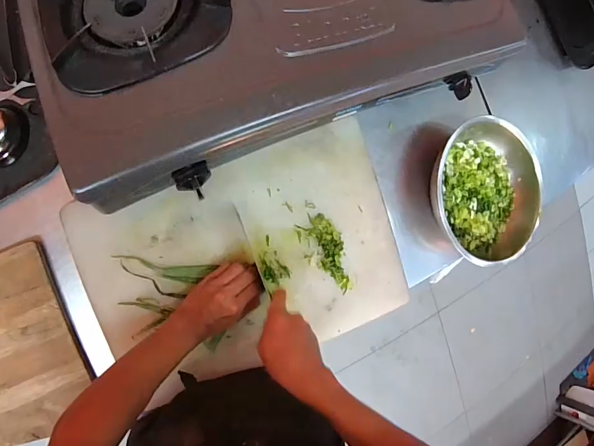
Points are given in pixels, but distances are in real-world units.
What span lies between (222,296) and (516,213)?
1.857 ft

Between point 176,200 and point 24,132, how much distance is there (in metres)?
0.261

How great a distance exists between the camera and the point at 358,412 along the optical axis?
40.4cm

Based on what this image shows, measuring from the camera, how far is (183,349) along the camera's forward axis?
1.584 ft

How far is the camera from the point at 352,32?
0.452 meters

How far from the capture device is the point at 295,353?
0.449 metres

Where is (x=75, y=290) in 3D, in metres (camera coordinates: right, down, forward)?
(-0.322, 0.096, 0.510)

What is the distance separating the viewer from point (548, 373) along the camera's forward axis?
1.922m

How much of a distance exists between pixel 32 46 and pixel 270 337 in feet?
1.469

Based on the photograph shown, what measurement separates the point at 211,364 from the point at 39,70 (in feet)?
1.466

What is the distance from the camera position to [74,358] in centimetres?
49.0

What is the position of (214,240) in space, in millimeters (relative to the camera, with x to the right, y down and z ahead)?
(-116, 24, 553)

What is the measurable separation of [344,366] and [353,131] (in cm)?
114.4

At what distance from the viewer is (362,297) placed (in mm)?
613

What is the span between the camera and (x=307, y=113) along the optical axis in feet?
1.486

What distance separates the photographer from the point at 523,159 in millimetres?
664

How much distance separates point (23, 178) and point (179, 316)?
0.316 meters

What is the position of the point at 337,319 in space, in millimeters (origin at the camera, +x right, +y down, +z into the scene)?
(63, 149, 609)
